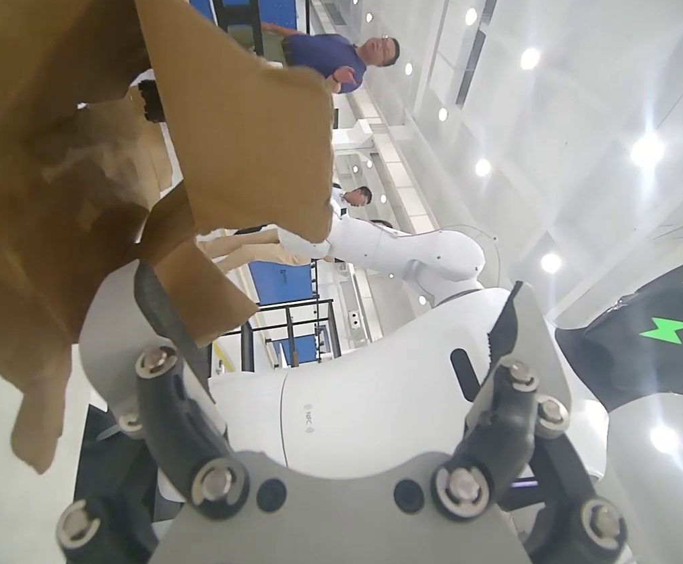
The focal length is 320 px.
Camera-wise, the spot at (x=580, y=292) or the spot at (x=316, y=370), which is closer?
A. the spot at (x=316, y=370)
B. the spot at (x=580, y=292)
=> A.
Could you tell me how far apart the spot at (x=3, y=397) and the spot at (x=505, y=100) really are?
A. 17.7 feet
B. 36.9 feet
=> A.
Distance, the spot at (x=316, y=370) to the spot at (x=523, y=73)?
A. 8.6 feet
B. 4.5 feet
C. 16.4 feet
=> C.
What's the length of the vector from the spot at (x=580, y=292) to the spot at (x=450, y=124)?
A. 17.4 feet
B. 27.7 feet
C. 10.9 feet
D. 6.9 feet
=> C.
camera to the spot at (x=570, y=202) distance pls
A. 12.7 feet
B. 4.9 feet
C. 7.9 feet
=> A.
